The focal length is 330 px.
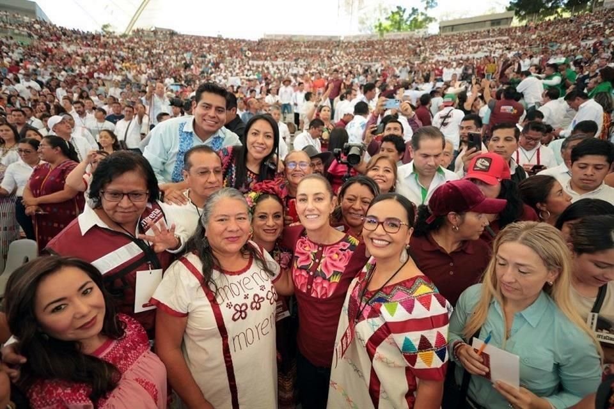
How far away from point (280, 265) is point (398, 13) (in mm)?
70383

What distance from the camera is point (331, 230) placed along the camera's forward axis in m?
2.10

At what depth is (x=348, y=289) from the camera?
1851 mm

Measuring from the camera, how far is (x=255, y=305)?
1.78m

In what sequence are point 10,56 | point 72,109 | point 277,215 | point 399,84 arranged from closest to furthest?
point 277,215, point 72,109, point 399,84, point 10,56

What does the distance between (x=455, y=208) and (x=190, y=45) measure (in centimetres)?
3921

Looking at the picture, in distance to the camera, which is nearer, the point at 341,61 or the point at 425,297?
the point at 425,297

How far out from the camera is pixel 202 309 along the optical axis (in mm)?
1661

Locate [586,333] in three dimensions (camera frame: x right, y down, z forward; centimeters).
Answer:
(124, 57, 146)

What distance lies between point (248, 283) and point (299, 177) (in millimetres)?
1239

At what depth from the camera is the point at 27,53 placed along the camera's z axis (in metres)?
19.2

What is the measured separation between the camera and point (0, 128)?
480cm

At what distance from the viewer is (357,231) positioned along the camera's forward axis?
244 cm

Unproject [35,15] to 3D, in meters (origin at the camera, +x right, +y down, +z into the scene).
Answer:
(-23.93, -16.71, 29.05)

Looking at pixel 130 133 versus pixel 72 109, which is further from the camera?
pixel 72 109

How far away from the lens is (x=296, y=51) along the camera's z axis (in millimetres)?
36812

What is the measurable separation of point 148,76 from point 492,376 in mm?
23152

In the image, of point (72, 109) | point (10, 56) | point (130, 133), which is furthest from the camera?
point (10, 56)

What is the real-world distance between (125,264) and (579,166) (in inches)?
134

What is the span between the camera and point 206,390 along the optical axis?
1.77 metres

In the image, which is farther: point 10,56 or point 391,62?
point 391,62

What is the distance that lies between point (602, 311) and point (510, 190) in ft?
3.16

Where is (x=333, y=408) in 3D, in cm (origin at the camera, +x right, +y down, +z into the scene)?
(15, 117, 189)
